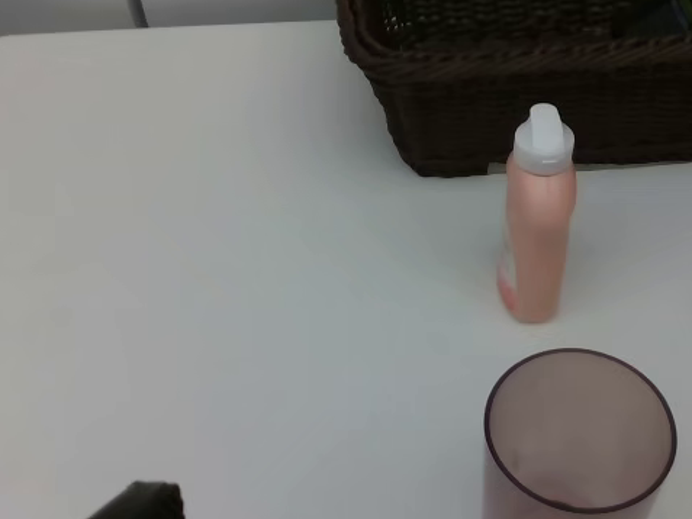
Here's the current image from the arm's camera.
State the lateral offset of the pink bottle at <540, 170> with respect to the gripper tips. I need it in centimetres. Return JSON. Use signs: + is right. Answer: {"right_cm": 4.7}
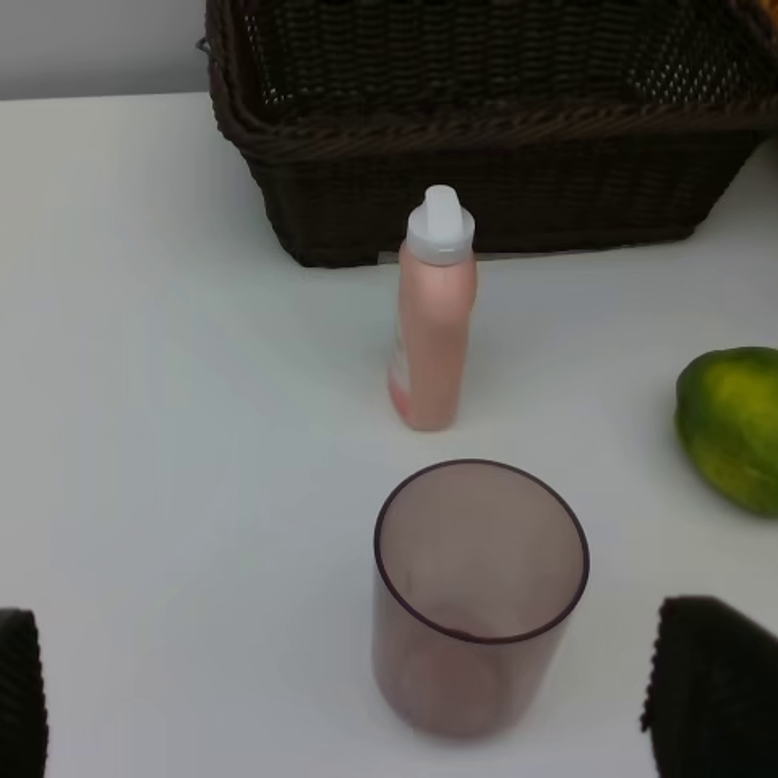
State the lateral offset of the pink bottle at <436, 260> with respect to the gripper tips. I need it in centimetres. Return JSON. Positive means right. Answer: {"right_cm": 4.7}
